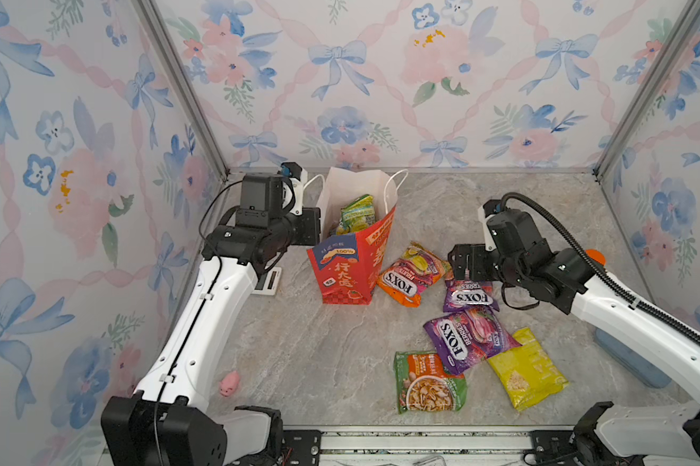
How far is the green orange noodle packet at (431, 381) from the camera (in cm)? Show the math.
Opposite edges: (395, 381), (467, 381)
Actual size ≈ 15.2 cm
Size in the image = 467 - 395 = 72 px
Focal length ≈ 400 px
Depth = focal length · actual size / size in the image = 400 · 15.2 / 72 = 84.4 cm
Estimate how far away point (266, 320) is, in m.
0.923
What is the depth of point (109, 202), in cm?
76.0
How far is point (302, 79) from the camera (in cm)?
103.1
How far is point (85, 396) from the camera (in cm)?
70.1
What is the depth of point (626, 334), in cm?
49.5
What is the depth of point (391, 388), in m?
0.831
